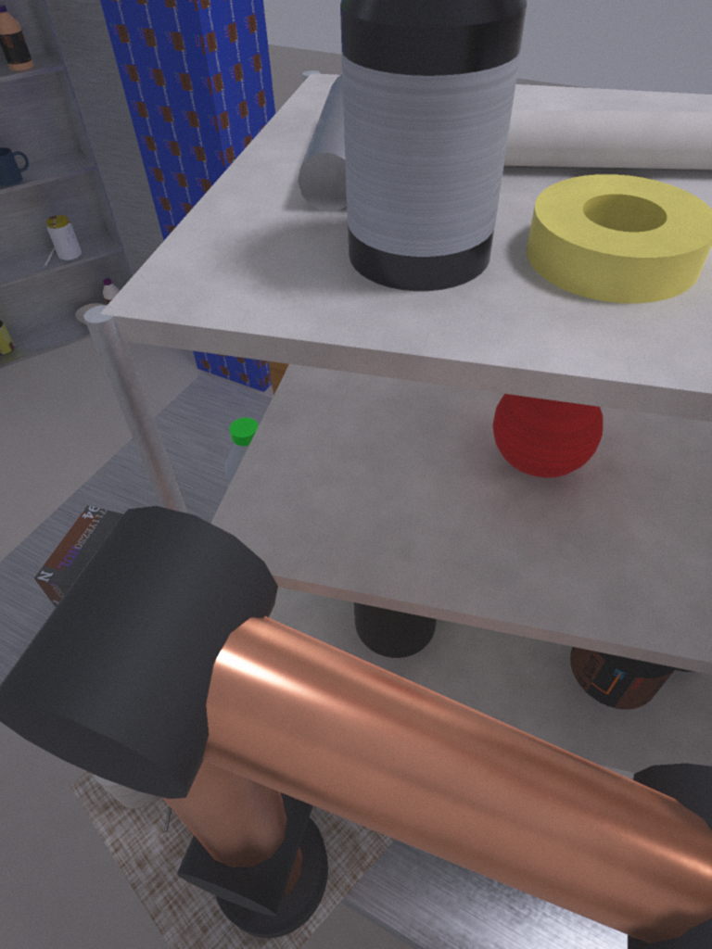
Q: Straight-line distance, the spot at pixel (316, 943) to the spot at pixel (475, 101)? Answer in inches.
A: About 54.0in.
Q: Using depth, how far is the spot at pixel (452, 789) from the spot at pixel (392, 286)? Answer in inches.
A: About 7.5in.
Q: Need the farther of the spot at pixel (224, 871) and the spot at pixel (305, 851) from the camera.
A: The spot at pixel (305, 851).
